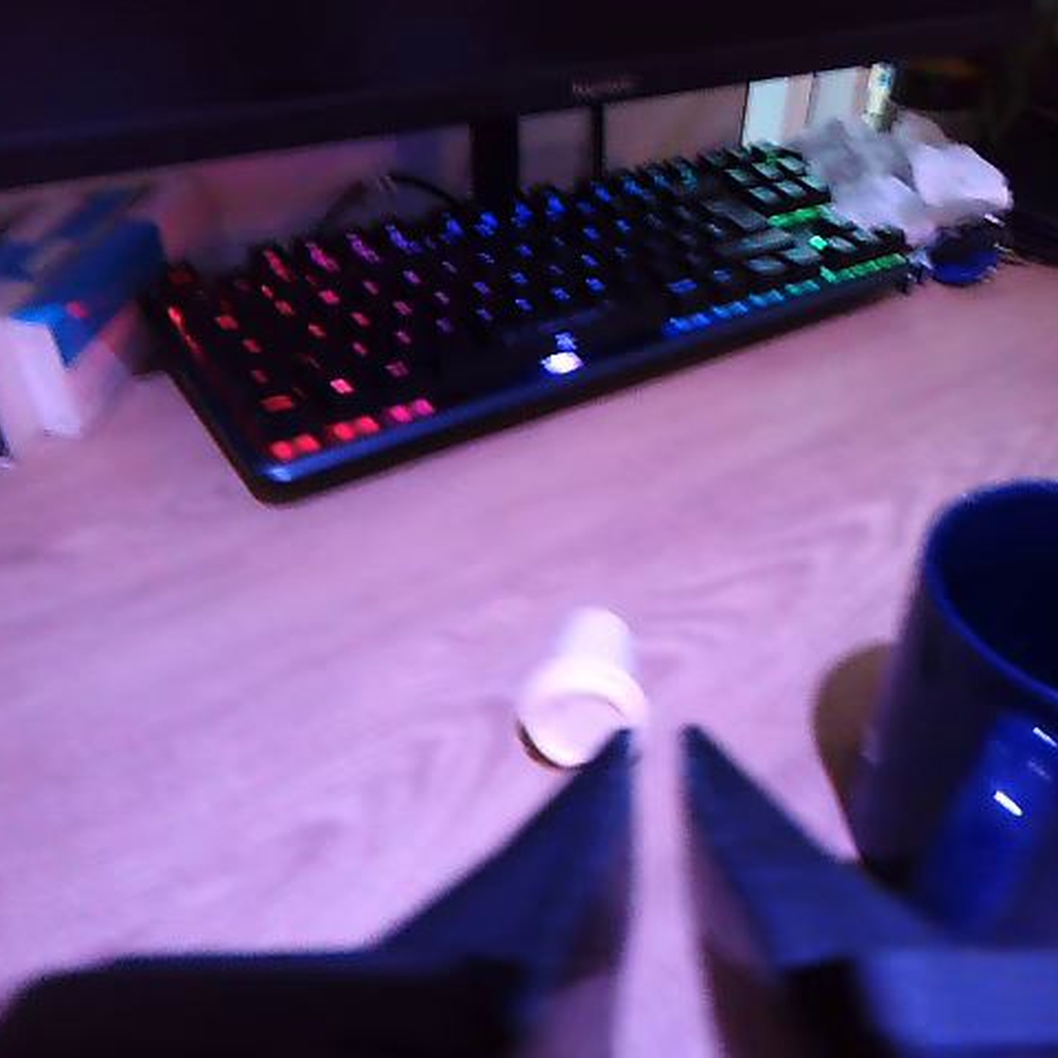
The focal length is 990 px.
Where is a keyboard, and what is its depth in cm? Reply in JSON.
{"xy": [366, 347], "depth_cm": 39.8}
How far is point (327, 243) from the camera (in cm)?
44.7
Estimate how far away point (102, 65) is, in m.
0.321
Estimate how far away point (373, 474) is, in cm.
39.8
